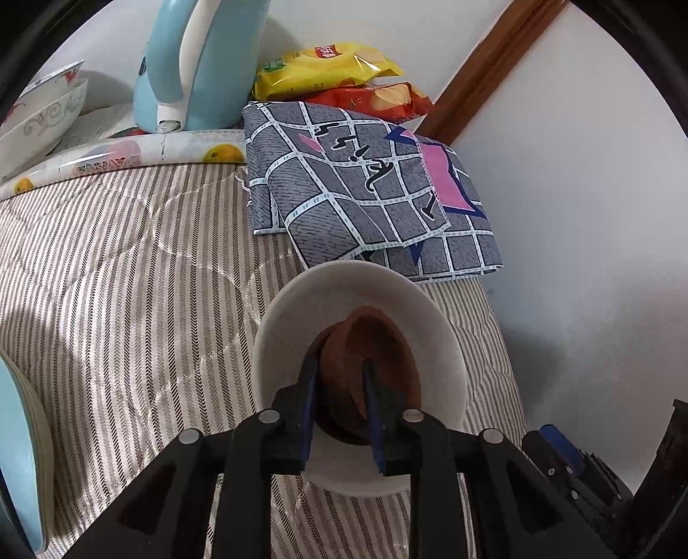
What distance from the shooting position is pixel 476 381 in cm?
22.4

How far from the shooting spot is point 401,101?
0.705 feet

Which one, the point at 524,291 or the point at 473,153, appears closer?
the point at 524,291

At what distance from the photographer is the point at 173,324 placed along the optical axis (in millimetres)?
144

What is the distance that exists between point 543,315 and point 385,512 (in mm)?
355

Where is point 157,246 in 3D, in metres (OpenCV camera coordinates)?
(-0.135, -0.039, 0.160)

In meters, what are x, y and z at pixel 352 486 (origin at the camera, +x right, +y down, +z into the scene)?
(0.006, 0.082, 0.094)

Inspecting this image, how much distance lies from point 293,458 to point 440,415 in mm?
106

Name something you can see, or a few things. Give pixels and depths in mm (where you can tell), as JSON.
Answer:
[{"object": "folded grey checked cloth", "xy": [370, 189], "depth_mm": 220}, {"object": "pale blue plate", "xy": [19, 456]}, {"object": "light blue kettle", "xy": [198, 65]}, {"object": "white bowl", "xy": [359, 297], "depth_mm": 156}]

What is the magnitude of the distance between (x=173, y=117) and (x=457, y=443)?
0.310 metres

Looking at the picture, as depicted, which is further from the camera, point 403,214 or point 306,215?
point 403,214

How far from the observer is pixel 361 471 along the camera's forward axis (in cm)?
10.5

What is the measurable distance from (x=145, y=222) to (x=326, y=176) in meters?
0.148

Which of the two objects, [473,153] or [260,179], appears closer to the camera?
[260,179]

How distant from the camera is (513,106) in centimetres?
28.7

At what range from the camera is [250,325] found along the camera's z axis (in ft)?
0.543

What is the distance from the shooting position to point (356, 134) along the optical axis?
0.697 feet

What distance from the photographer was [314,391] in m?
0.094
